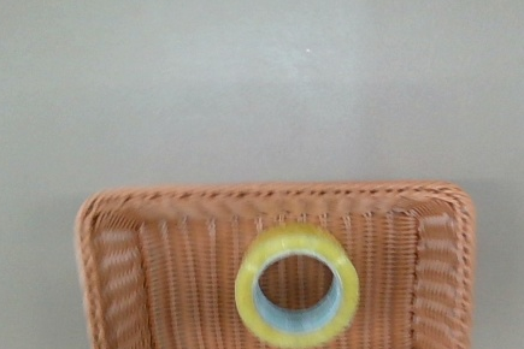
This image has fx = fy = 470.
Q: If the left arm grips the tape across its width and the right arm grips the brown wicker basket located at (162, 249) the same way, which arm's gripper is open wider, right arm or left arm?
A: right arm
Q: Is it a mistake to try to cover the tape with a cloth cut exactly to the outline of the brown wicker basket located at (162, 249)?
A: no
